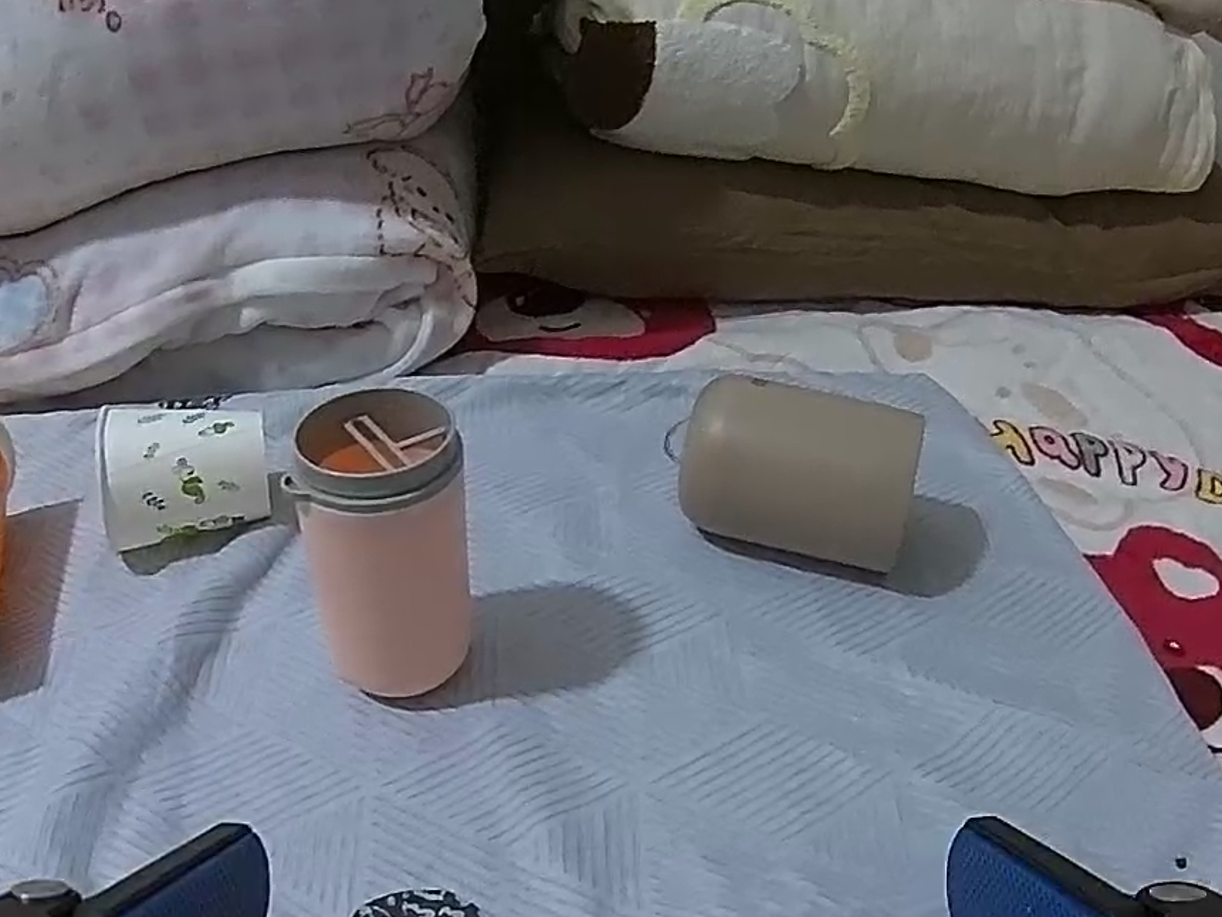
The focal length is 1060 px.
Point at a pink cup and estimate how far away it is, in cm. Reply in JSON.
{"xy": [395, 541], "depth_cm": 35.5}
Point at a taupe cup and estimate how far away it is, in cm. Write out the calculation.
Position in the image: (802, 489)
Edges: (671, 447), (914, 500)
Span in pixels = sqrt((914 - 671)**2 + (500 - 447)**2) = 249 px
Physical span ~ 11.1 cm
Depth = focal length * physical span / span in pixels = 1060 * 11.1 / 249 = 47.3 cm
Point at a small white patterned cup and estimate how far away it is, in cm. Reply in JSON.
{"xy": [183, 474], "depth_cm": 45.0}
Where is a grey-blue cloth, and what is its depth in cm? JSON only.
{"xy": [691, 771], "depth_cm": 39.2}
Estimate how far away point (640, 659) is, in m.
0.437
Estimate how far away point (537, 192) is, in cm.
65.6
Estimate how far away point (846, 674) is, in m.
0.433
